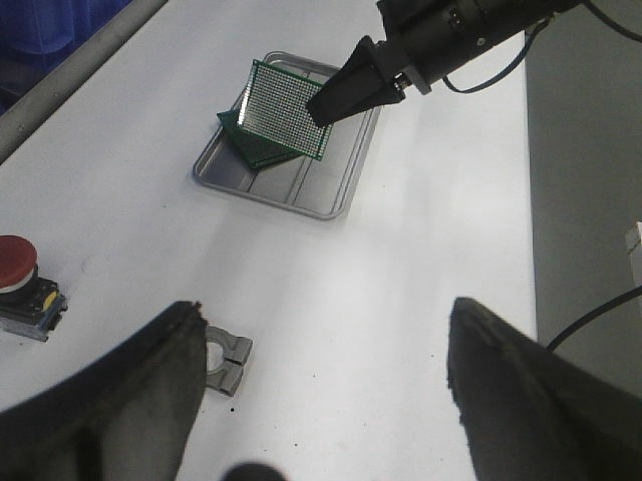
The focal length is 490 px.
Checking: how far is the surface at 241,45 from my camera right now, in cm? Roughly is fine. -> Close to 62 cm.
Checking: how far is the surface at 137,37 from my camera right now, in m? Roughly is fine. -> Depth: 0.60 m.
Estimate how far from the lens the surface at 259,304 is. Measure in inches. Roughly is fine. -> About 15 in.
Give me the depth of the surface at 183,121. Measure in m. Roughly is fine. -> The depth is 0.51 m.
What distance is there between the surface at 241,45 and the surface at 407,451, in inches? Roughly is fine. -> I get 19 in.
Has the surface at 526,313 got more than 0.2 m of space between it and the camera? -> yes
